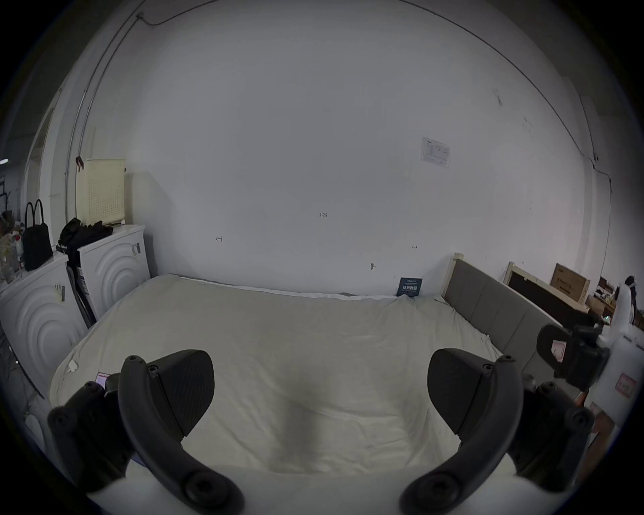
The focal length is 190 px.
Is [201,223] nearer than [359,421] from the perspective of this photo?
No

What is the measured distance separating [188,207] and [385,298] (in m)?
1.40

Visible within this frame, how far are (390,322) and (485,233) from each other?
110.8cm

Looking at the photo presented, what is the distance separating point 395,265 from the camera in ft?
3.89

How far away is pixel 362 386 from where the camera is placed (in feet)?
1.73

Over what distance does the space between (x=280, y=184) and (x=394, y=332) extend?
0.98 m

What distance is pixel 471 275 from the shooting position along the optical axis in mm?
928

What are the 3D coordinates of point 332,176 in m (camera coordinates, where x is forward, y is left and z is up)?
(1.008, -0.056, 0.462)

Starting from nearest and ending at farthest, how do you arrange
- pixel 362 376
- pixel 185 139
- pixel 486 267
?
pixel 362 376 < pixel 185 139 < pixel 486 267

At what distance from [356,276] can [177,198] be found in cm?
129.9

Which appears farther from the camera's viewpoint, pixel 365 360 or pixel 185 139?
pixel 185 139

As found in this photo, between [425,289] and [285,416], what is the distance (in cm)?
122.6

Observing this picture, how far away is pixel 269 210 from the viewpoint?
3.457 ft

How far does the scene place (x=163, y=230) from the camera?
1.05 meters

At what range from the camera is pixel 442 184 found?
1.03 m

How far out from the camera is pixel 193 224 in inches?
41.43

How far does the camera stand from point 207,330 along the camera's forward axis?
0.67 meters

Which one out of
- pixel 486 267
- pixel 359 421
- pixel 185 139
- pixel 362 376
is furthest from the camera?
pixel 486 267

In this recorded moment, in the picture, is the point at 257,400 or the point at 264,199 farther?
the point at 264,199

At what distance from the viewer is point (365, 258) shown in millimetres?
1164

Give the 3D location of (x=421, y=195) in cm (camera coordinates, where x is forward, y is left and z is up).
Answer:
(105.2, -62.1, 39.3)

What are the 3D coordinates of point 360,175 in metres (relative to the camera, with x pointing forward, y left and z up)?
(1.011, -0.215, 0.471)

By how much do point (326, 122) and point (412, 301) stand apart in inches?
47.41
